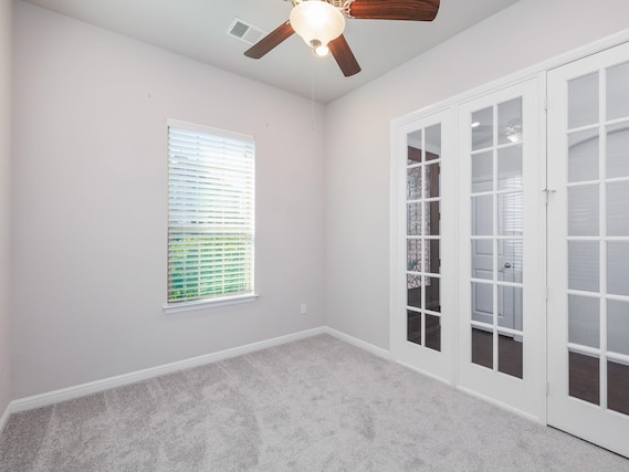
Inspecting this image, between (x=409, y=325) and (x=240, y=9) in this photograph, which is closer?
(x=240, y=9)

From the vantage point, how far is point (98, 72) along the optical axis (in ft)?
9.00

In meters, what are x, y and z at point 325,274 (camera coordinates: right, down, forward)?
(0.16, 0.52, 4.23)

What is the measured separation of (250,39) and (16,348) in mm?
3115

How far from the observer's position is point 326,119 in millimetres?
4203

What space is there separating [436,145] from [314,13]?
1.79 meters

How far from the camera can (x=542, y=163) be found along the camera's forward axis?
216 cm

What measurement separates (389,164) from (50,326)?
3.33 meters

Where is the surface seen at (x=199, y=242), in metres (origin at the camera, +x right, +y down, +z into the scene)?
(-1.17, 0.07, 3.27)

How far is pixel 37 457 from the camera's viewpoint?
6.37 ft

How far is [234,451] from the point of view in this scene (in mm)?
1953

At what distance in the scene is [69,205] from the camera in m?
2.62

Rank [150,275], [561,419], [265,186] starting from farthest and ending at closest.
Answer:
[265,186], [150,275], [561,419]

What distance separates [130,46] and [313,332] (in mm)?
3580

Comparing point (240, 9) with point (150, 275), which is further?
point (150, 275)

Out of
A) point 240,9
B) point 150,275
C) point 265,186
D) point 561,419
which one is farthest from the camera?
point 265,186

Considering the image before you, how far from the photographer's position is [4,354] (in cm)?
230

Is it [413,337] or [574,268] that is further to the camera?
[413,337]

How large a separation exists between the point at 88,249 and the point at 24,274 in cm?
43

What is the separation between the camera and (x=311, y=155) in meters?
4.09

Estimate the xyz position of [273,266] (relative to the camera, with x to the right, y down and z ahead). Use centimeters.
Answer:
(-48, 37, 378)

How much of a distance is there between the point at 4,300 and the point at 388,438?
2.81 m

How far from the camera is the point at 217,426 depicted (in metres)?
2.21
